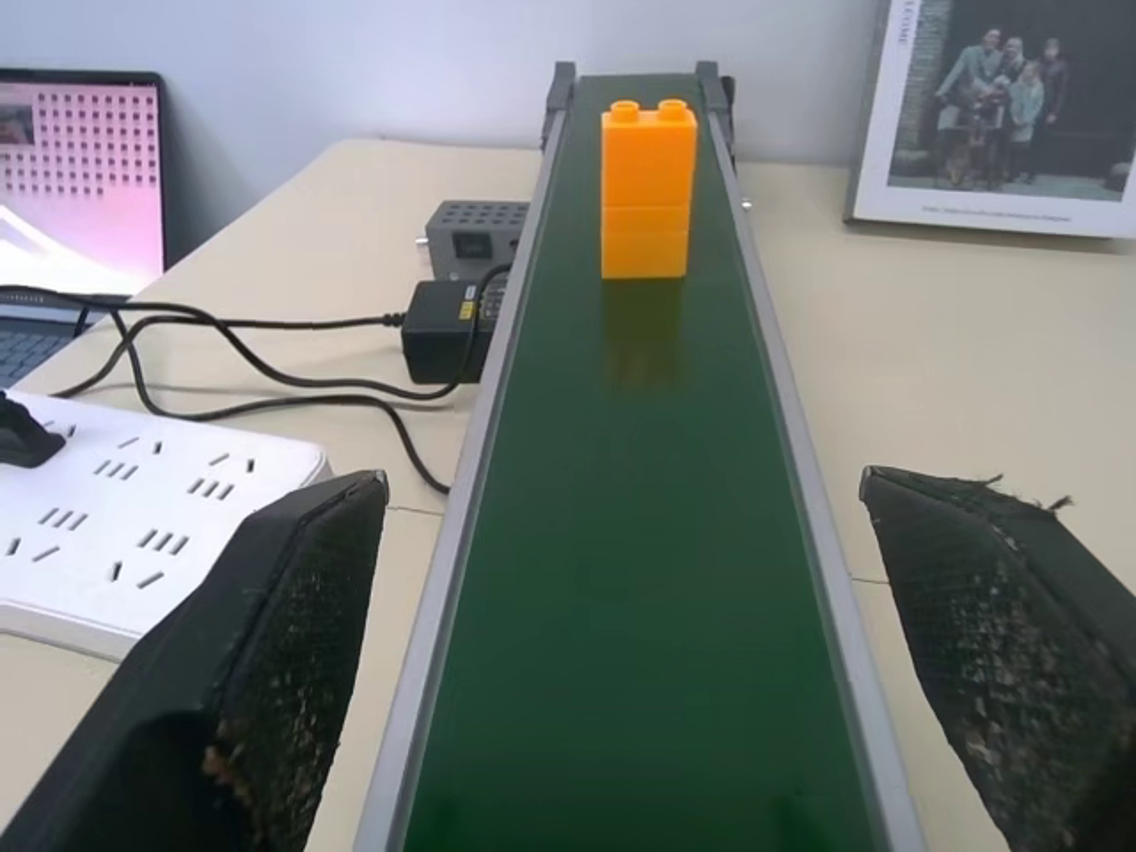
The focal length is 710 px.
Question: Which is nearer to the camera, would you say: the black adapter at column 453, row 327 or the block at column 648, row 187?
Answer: The nearer one is the block.

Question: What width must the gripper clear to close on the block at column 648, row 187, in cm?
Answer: 3.2 cm or so.

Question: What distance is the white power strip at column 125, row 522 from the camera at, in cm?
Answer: 24.4 cm or so.

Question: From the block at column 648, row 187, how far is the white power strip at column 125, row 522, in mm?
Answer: approx 219 mm

